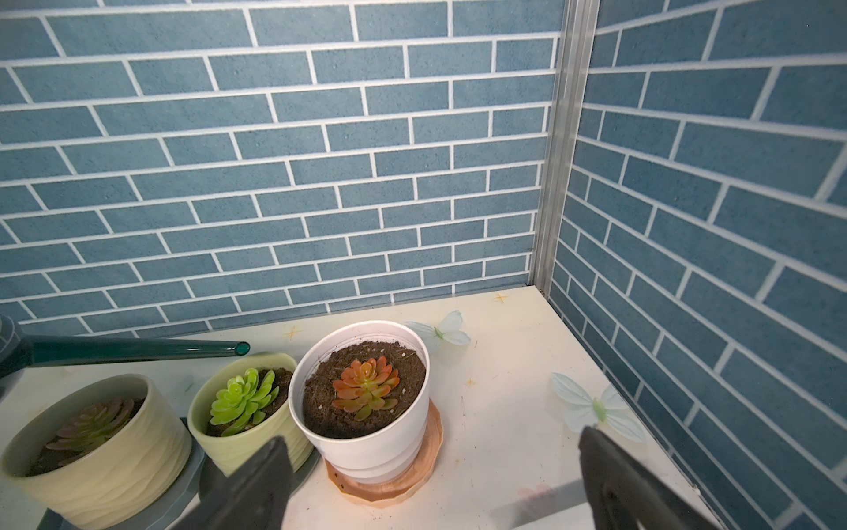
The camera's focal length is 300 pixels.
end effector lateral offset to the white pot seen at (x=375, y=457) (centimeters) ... left by 4.6
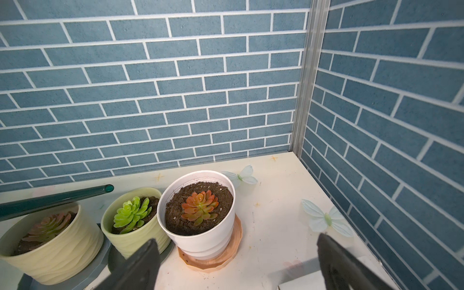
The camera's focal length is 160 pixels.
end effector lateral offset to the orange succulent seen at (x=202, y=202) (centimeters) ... left by 5.7
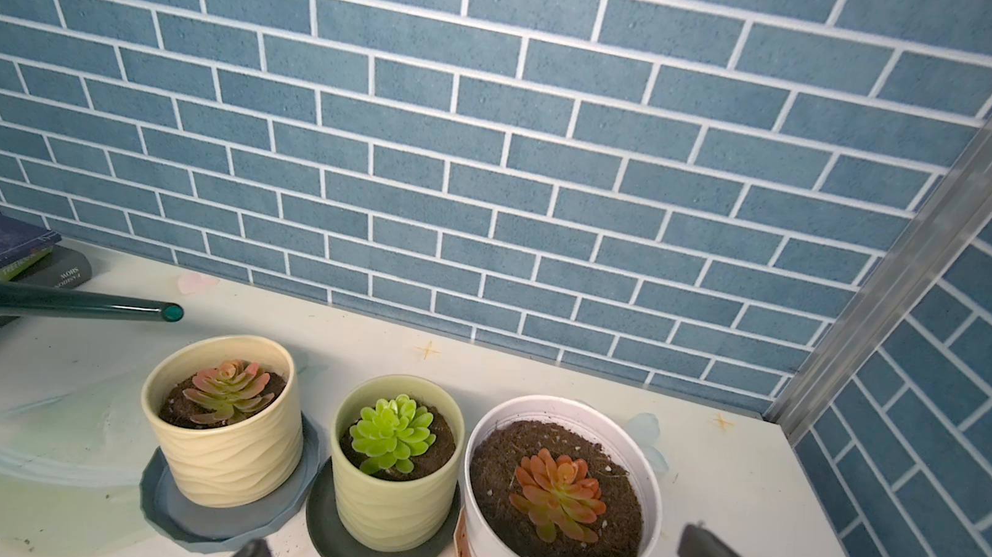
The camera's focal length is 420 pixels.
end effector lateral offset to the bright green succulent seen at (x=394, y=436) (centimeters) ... left by 5.8
